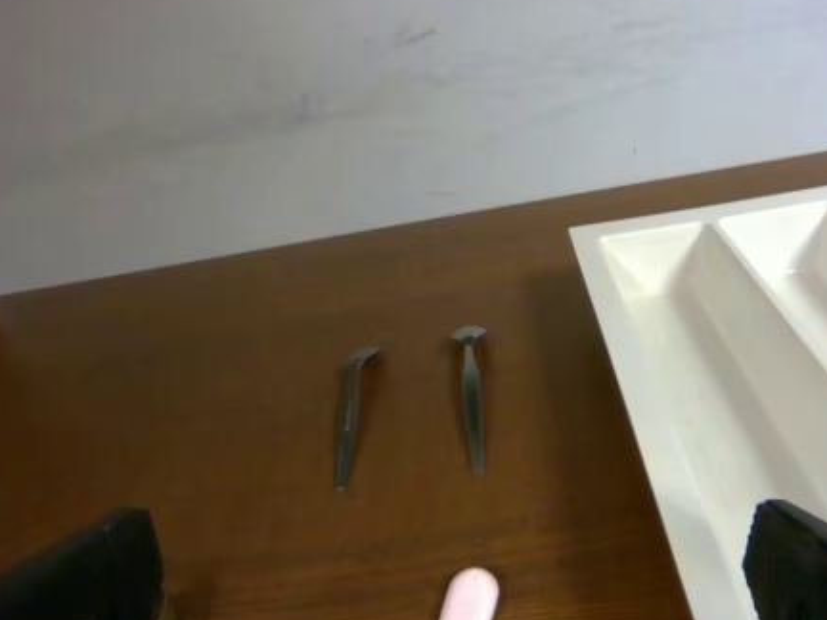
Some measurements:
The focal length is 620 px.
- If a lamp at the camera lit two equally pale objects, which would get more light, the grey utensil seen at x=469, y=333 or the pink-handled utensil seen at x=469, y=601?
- the pink-handled utensil
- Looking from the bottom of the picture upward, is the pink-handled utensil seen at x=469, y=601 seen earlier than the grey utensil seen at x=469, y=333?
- yes
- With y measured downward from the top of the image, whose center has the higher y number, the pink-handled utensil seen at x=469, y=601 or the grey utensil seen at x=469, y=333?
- the pink-handled utensil
